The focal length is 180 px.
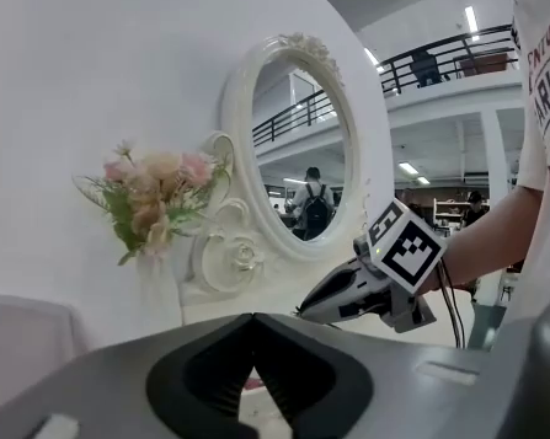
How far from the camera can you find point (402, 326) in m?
0.198

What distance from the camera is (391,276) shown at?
174mm

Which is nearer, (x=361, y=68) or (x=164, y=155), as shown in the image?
(x=164, y=155)

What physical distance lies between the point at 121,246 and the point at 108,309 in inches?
4.66

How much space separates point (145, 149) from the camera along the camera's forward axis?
272 mm

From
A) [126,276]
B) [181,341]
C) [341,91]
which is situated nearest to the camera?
[181,341]

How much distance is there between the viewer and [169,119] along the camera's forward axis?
29.3 centimetres

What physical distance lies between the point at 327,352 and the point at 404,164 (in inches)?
214.81

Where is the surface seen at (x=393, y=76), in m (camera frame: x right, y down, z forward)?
(2.071, -2.436, 2.510)

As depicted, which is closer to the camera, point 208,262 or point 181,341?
point 181,341

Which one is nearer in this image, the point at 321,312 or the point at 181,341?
the point at 181,341

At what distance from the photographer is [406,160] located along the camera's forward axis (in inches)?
161.40

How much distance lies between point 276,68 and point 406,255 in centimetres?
52.9

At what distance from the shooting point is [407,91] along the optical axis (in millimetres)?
2338

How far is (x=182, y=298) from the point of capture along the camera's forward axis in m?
0.293

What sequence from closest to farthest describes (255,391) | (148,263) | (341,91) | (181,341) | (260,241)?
1. (181,341)
2. (255,391)
3. (148,263)
4. (260,241)
5. (341,91)

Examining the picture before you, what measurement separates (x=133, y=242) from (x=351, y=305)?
26.5 centimetres

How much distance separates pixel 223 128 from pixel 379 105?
1.017 metres

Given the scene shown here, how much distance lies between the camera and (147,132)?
271 millimetres

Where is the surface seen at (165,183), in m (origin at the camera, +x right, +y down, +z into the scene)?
(-0.122, -0.041, 0.186)

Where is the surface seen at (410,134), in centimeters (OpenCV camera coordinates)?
(239.0, -148.4, 278.4)

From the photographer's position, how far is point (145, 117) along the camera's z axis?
26.6cm

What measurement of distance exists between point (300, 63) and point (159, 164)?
58.6 centimetres
